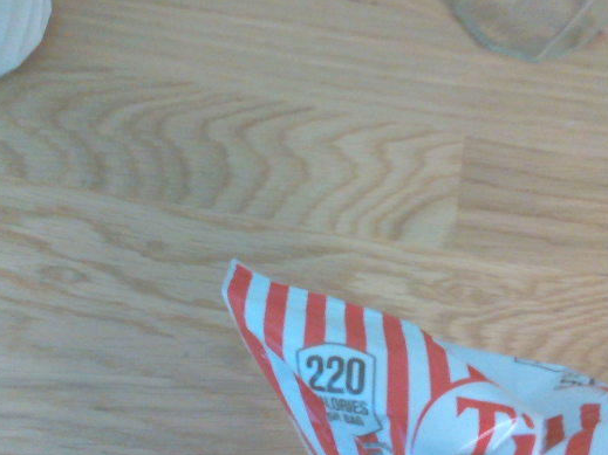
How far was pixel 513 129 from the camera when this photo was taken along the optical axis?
0.954ft

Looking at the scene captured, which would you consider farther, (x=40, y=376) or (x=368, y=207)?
(x=368, y=207)

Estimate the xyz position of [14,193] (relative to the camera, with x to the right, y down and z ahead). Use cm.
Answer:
(-10.2, -1.2, 25.3)

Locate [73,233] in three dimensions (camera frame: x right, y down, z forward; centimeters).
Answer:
(-8.2, 0.2, 25.4)

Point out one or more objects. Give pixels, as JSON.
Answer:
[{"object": "chip bag", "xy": [405, 409]}]

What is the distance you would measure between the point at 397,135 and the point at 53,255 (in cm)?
13.7

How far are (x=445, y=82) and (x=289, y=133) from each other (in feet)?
0.227

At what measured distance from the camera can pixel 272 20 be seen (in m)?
0.286

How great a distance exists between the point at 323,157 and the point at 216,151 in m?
0.041

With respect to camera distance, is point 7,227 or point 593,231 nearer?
point 7,227

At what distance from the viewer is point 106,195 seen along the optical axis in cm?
25.8

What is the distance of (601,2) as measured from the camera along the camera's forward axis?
25.8 centimetres

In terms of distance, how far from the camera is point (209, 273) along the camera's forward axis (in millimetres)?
258

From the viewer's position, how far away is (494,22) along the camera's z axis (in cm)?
28.8

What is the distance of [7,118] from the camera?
0.850ft

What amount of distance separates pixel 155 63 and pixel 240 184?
0.057m

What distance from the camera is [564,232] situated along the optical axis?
11.18 inches
